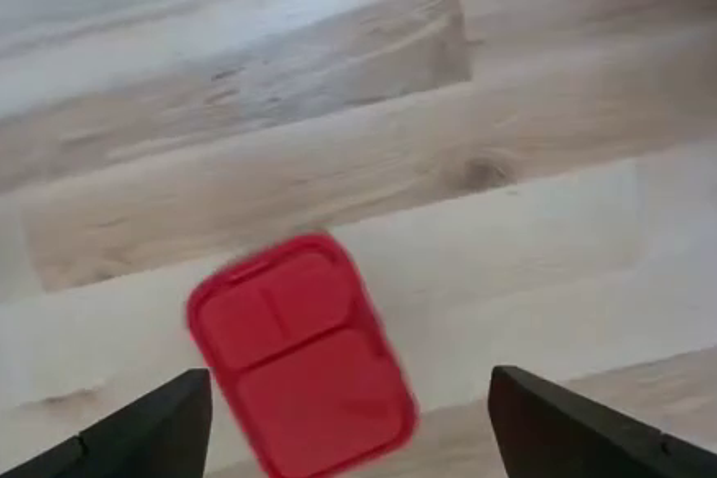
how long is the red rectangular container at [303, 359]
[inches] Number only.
3
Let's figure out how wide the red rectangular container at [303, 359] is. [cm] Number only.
5
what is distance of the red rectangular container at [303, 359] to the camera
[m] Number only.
0.14
